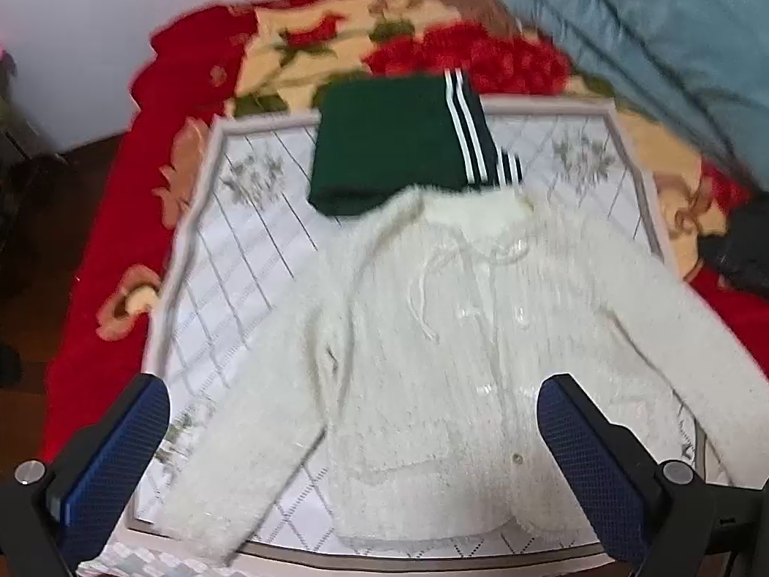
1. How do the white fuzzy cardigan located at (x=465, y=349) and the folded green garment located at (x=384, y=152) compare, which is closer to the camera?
The white fuzzy cardigan
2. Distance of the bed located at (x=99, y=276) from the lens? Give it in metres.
0.734 metres
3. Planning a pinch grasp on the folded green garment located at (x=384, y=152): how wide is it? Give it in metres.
0.288 metres
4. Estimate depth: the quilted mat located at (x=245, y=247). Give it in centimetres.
73.3 centimetres
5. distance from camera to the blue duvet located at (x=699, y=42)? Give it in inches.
20.7 inches
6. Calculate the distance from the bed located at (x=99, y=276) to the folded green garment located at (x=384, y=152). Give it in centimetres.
56.7 centimetres
